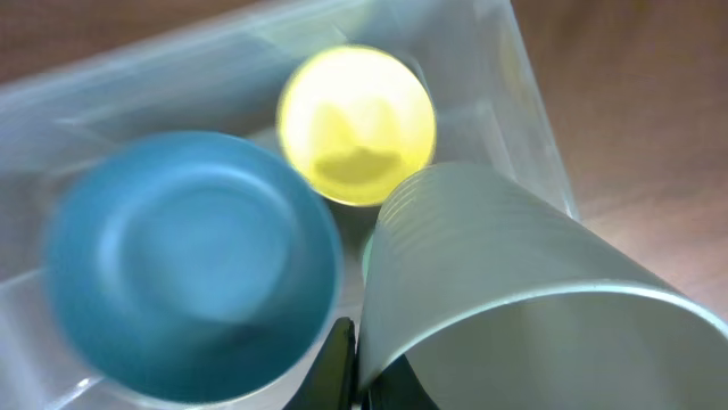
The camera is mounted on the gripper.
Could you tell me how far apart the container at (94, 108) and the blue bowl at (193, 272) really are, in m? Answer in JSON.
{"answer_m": 0.154}
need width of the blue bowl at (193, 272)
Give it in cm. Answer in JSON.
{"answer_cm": 19.6}
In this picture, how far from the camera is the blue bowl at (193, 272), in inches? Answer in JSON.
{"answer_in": 12.1}
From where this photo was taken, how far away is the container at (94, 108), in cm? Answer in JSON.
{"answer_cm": 29.5}
